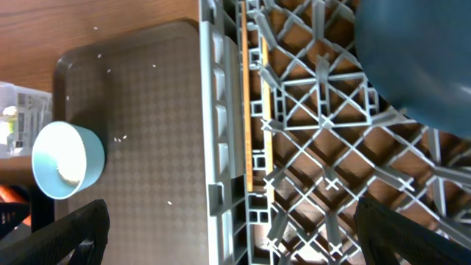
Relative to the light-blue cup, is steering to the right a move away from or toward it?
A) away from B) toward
A) away from
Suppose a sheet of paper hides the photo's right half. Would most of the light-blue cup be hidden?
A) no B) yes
A) no
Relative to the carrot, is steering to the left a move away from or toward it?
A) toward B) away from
A) toward
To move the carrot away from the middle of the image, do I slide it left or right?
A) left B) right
A) left
